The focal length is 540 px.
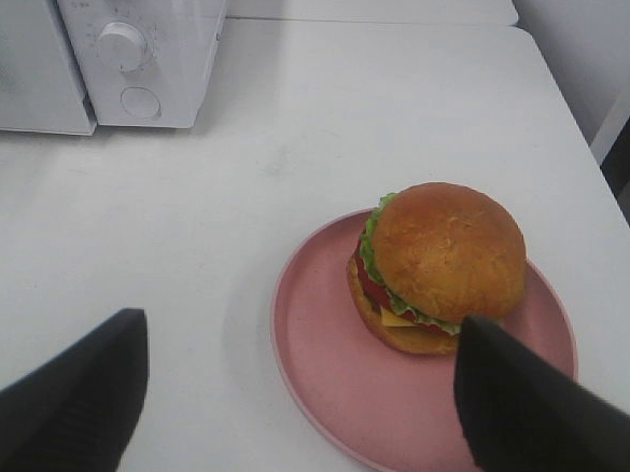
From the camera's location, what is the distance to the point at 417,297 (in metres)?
0.32

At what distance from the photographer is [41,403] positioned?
75mm

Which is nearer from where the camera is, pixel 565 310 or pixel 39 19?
pixel 565 310

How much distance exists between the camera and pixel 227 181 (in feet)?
1.59

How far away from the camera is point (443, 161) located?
50.6cm

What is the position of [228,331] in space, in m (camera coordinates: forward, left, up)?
(0.385, 0.061, -0.067)

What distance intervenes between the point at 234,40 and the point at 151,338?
0.40 metres

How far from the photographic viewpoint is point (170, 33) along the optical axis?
1.432 feet

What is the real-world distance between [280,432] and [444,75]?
0.43 metres

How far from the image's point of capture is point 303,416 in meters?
0.35

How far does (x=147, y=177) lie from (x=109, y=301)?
0.437 ft

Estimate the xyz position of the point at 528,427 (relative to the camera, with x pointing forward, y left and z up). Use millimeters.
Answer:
(96, -37, -33)

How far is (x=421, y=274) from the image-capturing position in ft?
1.05

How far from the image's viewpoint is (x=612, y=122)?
65.2 cm

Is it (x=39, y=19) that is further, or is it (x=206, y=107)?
(x=206, y=107)

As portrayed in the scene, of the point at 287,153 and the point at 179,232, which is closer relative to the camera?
the point at 179,232

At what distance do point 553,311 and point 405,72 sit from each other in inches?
13.05

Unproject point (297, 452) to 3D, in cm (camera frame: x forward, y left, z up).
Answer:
(33.3, 1.0, -13.0)

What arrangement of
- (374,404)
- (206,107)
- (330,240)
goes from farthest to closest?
(206,107) > (330,240) > (374,404)

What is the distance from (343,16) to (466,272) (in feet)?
1.55

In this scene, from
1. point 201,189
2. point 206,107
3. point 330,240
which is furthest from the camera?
point 206,107

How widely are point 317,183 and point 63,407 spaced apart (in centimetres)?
41.6

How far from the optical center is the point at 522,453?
9.8cm
